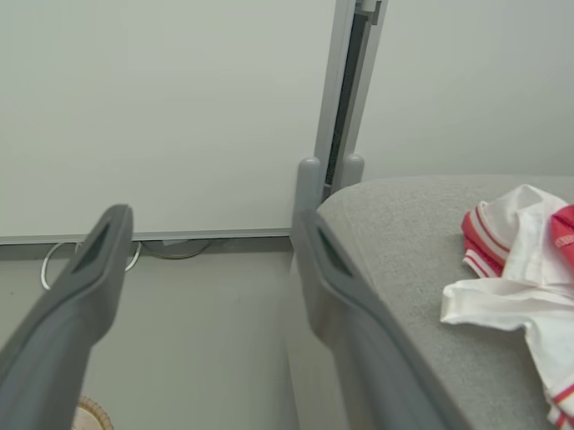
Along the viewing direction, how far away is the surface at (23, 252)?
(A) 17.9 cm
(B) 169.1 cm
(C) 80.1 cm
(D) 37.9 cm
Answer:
C
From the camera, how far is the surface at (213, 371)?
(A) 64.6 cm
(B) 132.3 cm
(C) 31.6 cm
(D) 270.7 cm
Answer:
A
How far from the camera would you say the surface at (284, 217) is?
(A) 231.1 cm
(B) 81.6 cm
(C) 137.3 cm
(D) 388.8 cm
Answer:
B
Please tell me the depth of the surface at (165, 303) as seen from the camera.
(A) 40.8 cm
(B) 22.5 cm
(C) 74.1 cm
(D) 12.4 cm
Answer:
C
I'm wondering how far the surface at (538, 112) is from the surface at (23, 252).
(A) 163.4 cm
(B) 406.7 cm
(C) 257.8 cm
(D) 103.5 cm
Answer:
D
